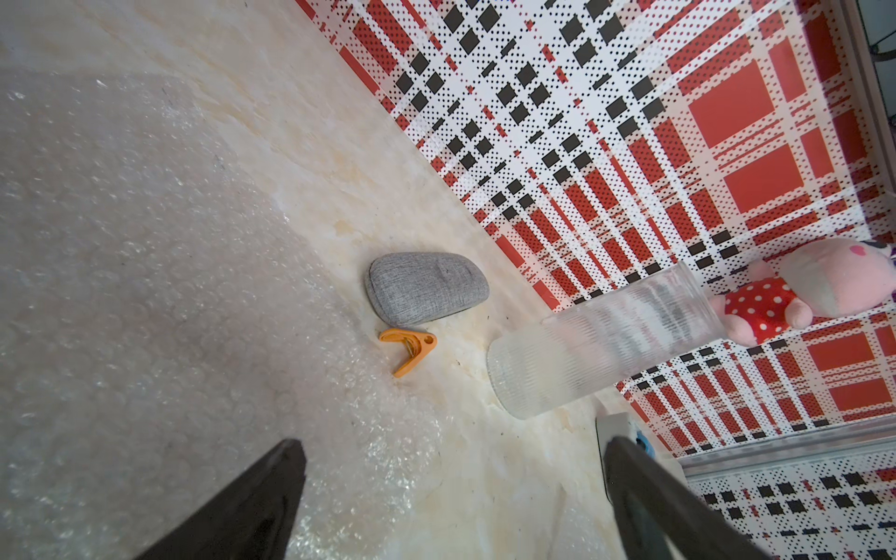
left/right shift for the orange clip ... 25 millimetres to the left
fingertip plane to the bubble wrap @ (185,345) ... 62 millimetres
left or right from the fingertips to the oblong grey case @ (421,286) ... Left
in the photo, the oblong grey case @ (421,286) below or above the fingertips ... Above
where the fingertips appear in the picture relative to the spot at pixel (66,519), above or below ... Above
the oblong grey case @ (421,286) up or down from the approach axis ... Down
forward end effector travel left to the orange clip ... 148 millimetres
